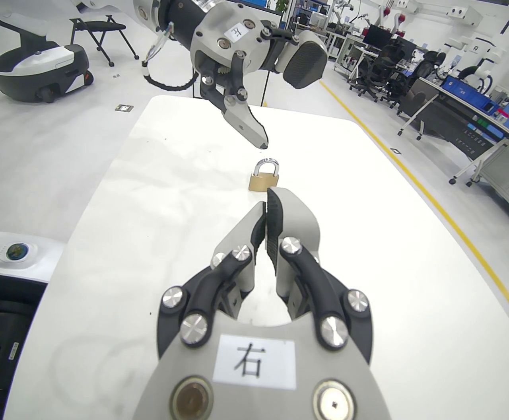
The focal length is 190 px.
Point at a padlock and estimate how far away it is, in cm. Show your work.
Pixel: (260, 181)
Edge pixels: (253, 172), (278, 177)
Size in pixels = sqrt((278 - 253)**2 + (177 - 172)**2) = 25 px
Real size ~ 4.0 cm
Distance from the camera = focal length * real size / size in pixels = 190 * 4.0 / 25 = 30.4 cm
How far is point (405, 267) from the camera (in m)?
0.260
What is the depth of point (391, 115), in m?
3.179
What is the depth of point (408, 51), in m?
3.359
